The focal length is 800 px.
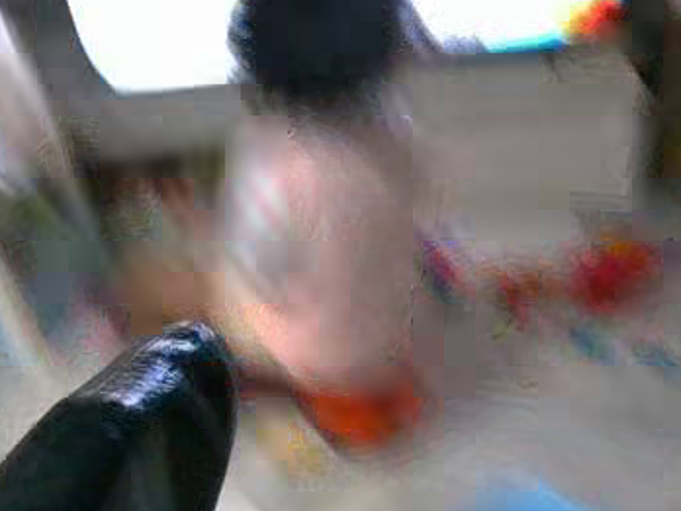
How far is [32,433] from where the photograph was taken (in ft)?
0.26

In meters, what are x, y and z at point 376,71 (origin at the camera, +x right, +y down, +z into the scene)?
(0.043, -0.210, 0.933)

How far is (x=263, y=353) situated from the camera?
107.7 centimetres

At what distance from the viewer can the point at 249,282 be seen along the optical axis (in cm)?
101.4

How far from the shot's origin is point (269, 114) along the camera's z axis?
96.8cm

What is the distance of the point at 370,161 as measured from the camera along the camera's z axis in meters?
0.99

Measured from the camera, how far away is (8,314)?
1417mm

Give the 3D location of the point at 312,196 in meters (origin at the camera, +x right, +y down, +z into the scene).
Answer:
(-0.032, -0.068, 0.963)

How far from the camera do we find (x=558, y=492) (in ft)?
3.53

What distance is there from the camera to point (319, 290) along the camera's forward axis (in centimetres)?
99.4

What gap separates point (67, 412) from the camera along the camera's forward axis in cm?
7.9

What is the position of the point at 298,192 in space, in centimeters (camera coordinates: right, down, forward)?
(-4.9, -7.3, 96.2)
